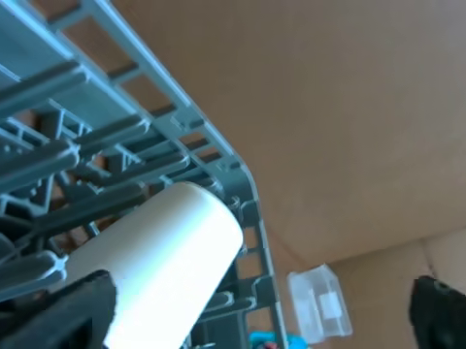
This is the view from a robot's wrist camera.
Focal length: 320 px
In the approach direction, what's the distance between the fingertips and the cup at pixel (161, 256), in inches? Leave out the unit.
1.9

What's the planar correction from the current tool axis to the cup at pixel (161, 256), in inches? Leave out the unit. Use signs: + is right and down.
[-1.9, 1.2]

